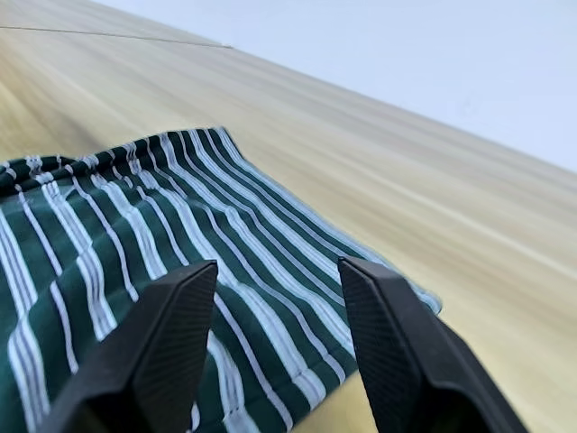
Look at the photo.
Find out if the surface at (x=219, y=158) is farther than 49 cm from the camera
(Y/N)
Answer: N.
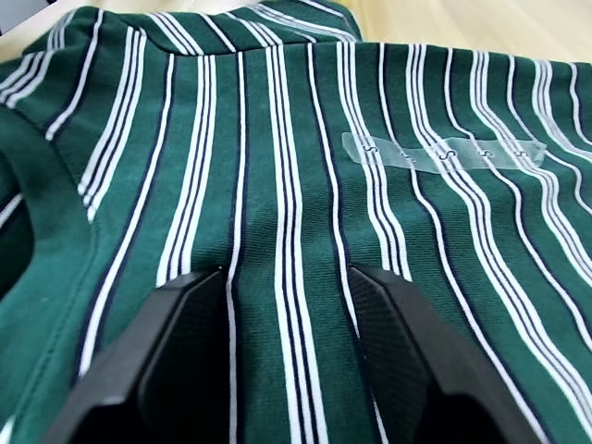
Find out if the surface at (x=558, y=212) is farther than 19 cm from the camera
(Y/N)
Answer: N.
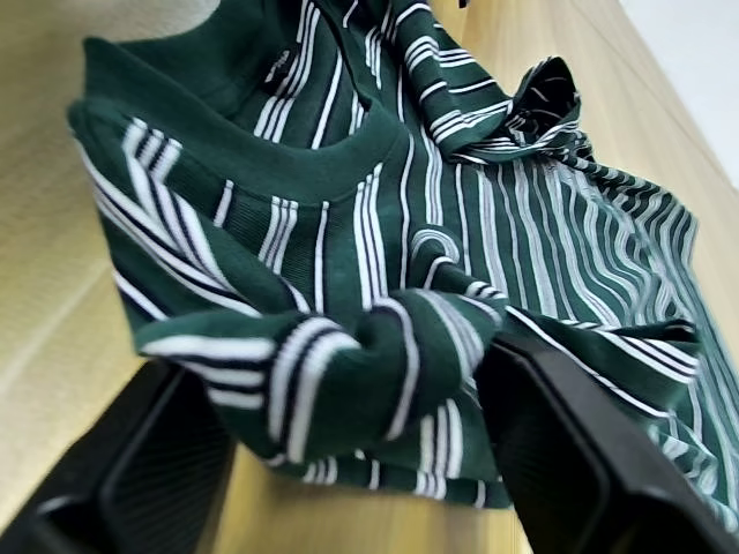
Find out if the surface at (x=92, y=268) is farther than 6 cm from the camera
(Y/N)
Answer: Y.
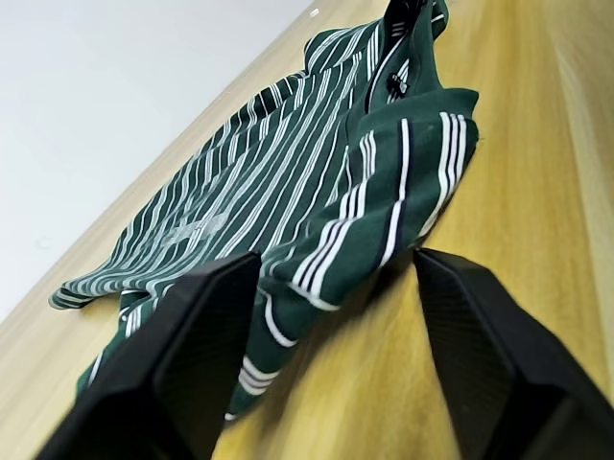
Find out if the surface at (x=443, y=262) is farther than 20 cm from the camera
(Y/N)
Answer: N.
